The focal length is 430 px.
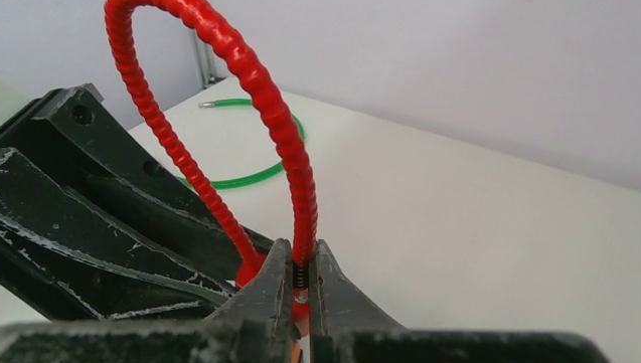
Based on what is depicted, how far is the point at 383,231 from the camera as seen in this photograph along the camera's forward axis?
573mm

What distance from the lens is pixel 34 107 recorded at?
15.5 cm

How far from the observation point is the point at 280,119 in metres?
0.093

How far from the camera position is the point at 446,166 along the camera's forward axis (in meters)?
0.685

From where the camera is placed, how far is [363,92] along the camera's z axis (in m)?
0.821

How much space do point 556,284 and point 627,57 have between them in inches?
12.02

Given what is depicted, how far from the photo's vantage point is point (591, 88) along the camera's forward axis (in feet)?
1.983

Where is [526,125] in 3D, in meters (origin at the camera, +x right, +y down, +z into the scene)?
(0.317, -0.086, 0.680)

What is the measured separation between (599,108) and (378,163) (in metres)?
0.313

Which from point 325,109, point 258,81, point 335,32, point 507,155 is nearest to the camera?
point 258,81

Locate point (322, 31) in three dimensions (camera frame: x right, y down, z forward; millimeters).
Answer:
(3, -273, 801)

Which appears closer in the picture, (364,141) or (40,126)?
(40,126)

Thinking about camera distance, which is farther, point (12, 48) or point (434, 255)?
point (12, 48)

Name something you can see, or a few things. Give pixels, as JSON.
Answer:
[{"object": "red shackle", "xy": [215, 46]}]

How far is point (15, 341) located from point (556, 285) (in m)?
0.555

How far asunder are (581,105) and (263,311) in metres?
0.669

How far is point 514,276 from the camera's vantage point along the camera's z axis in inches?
19.91

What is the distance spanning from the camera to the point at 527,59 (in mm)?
631
